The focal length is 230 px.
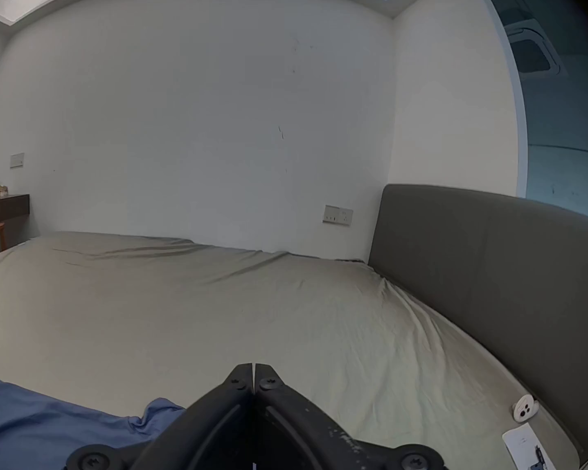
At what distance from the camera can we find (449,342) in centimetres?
59.0

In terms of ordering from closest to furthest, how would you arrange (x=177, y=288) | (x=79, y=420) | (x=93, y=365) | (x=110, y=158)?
(x=79, y=420) → (x=93, y=365) → (x=177, y=288) → (x=110, y=158)

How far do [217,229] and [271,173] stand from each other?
413 mm

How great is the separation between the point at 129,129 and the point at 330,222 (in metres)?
1.247

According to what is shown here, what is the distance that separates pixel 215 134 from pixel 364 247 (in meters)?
1.071

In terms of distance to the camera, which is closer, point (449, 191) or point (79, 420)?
point (79, 420)

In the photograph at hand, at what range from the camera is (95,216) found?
0.991 meters

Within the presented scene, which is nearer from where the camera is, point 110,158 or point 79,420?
point 79,420

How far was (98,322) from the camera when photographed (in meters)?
0.369

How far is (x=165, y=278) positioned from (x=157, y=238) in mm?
522

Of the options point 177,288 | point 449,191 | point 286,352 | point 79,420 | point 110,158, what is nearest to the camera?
point 79,420

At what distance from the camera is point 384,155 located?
133.0 centimetres

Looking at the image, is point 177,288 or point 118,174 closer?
point 177,288

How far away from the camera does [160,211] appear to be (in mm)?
1094

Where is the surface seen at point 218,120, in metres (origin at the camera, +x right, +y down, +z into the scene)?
(-0.369, -0.610, 1.084)

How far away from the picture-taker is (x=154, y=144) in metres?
1.019

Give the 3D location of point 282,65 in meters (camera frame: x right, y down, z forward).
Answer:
(-0.024, -0.962, 1.100)

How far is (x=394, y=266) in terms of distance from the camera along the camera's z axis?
1.136m

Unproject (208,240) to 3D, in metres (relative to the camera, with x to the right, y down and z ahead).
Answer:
(-0.458, 0.021, 1.185)

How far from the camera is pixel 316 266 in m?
1.144

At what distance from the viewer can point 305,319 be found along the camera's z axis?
0.611 meters

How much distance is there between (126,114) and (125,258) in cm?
82.1

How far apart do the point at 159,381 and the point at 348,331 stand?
1.573ft
